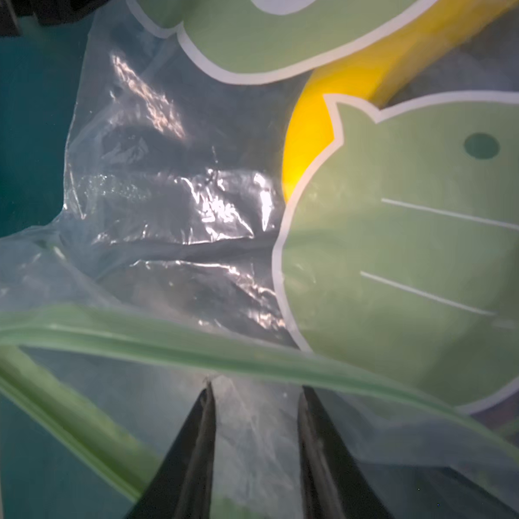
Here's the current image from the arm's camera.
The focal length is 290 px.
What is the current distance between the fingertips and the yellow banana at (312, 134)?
Distance from the fingertips to the yellow banana at (312, 134): 4.0 inches.
